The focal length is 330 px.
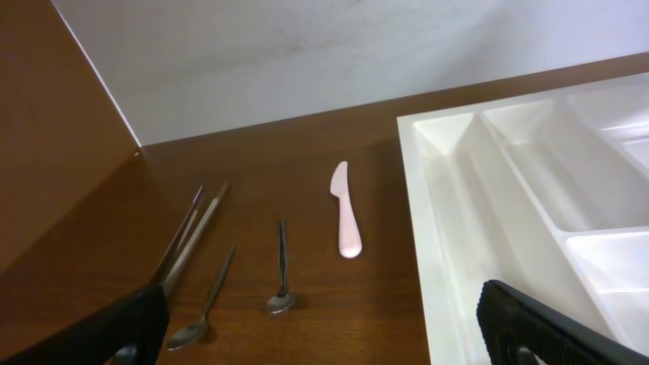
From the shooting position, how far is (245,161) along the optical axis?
0.524 metres

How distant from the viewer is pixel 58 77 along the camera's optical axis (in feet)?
1.805

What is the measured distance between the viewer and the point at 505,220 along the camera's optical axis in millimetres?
286

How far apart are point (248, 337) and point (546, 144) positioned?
372 mm

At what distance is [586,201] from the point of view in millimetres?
295

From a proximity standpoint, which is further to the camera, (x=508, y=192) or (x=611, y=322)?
(x=508, y=192)

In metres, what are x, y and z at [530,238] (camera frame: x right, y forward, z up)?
(0.152, 0.242, -0.041)

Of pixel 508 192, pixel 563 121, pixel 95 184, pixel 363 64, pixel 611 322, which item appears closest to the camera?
pixel 611 322

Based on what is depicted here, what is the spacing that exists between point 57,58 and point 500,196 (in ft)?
2.311

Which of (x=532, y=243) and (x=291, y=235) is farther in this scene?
(x=291, y=235)

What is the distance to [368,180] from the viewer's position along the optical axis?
400 mm

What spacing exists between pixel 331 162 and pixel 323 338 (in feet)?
0.828

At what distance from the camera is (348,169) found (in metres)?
0.431

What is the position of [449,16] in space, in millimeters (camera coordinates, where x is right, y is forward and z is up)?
(189, 497, 254)

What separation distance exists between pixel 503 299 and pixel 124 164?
0.716 m

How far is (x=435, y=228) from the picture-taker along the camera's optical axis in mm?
240

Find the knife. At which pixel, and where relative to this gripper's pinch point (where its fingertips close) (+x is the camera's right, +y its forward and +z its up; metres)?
(346, 207), offset (0.024, 0.268, 0.007)

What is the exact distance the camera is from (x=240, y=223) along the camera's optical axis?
396mm
